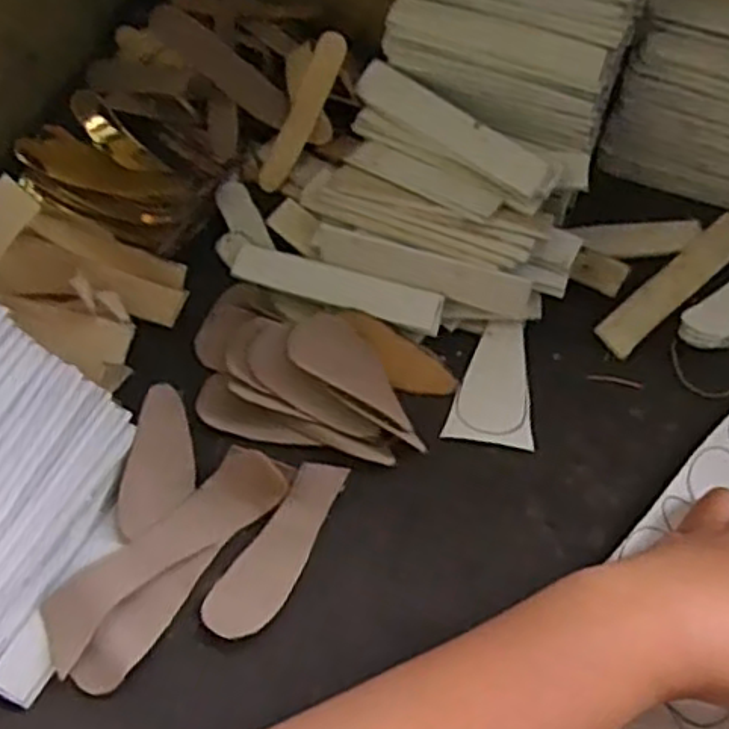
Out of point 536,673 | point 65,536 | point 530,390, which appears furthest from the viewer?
point 530,390

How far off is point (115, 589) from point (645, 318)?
27.9cm

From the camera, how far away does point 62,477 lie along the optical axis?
0.356m

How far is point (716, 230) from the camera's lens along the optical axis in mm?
451

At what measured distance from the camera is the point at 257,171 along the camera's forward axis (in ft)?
1.569

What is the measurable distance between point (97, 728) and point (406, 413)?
186mm

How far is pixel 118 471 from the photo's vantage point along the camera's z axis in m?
0.376

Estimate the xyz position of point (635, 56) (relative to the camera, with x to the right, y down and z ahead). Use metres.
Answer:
(0.135, -0.153, 0.423)

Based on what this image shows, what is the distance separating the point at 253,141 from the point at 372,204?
3.77 inches

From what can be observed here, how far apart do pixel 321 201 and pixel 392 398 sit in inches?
4.39

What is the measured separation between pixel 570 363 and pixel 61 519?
24.5cm

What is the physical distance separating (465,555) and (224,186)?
0.229 metres

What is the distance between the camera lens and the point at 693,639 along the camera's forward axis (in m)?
0.293

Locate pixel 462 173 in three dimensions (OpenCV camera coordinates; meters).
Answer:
(0.048, -0.094, 0.422)

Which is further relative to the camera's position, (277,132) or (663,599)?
(277,132)

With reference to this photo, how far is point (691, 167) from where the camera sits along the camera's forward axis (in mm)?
458

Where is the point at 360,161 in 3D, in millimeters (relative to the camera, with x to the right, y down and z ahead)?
(-2, -103, 434)

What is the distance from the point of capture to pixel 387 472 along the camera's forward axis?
0.390 meters

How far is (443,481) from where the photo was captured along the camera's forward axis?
39.2 centimetres

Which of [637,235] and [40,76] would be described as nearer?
[637,235]

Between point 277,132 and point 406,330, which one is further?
point 277,132

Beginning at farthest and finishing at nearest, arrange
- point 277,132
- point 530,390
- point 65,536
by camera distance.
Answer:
point 277,132
point 530,390
point 65,536

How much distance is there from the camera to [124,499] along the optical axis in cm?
37.2
